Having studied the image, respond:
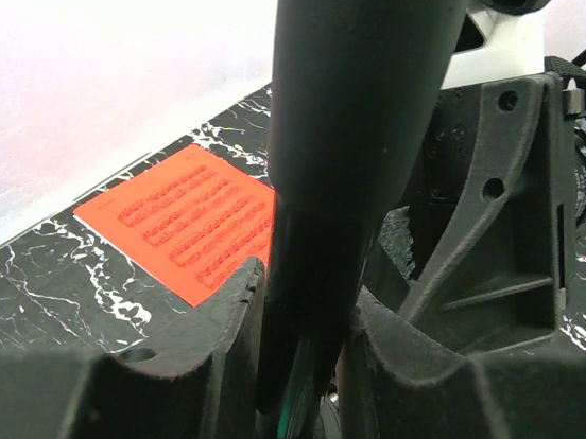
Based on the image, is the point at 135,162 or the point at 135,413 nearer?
the point at 135,413

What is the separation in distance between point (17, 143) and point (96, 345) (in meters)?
0.248

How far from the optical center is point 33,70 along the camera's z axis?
50.3cm

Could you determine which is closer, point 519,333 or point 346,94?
point 346,94

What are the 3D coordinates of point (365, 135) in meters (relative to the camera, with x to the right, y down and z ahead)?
(0.011, -0.013, 0.068)

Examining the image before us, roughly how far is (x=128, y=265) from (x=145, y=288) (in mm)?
41

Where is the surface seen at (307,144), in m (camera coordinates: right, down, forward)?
(0.002, -0.012, 0.071)

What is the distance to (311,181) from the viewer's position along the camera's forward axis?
7.5 centimetres

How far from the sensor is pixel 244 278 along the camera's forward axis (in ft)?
0.407

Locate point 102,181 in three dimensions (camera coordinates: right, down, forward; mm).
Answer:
(-259, -51, 628)

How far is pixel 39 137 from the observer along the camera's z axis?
0.540m

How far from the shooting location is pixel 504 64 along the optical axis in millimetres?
182

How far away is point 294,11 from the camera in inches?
2.55

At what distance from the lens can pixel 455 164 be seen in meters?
0.195

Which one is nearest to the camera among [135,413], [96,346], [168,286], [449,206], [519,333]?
[135,413]

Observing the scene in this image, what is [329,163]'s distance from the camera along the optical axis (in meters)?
0.072

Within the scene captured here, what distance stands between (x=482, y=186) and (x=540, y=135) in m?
0.028

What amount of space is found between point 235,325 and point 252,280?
0.101 feet

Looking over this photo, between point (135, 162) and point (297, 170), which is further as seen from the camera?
point (135, 162)

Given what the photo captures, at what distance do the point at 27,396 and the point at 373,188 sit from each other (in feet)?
0.183

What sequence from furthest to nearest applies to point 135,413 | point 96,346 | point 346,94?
point 96,346 → point 346,94 → point 135,413

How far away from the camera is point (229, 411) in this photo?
7.8 cm

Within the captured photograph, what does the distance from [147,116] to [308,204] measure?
2.115 ft
